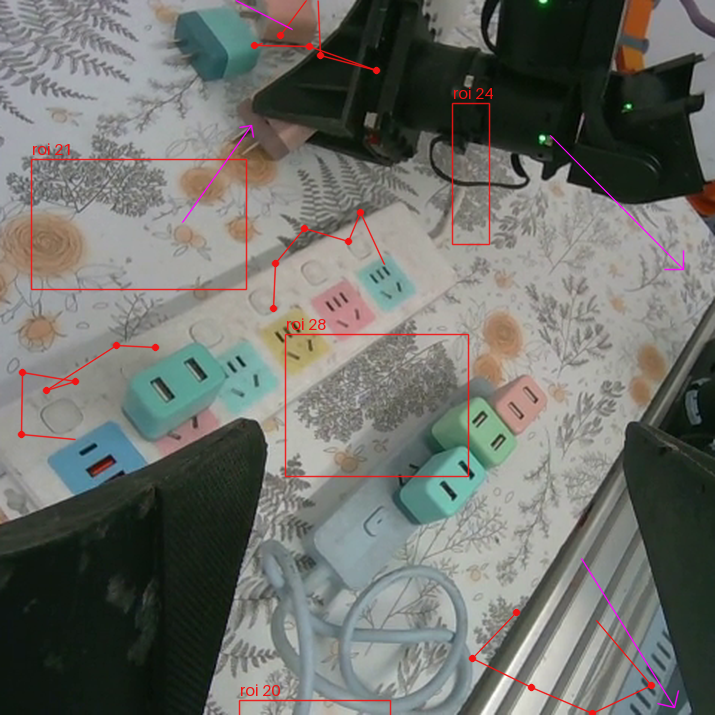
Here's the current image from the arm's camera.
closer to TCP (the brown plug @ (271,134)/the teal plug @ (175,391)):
the teal plug
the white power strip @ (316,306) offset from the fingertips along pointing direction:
187 millimetres
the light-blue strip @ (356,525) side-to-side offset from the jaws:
left by 49 millimetres
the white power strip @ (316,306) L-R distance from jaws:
left by 81 millimetres
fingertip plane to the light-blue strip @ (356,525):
65 millimetres
